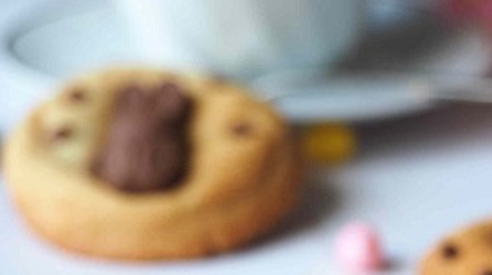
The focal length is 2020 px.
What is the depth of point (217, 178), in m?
0.495
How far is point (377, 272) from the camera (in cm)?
49.1
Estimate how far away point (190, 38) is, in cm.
54.5
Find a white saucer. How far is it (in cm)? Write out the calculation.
Pixel: (300, 96)
Endpoints: (0, 42), (491, 70)
Apparent size = √((491 - 0)² + (70 - 42)²) = 492 px
Real size ≈ 14.1 cm
Depth = focal length × real size / apparent size = 2020 × 14.1 / 492 = 57.9 cm
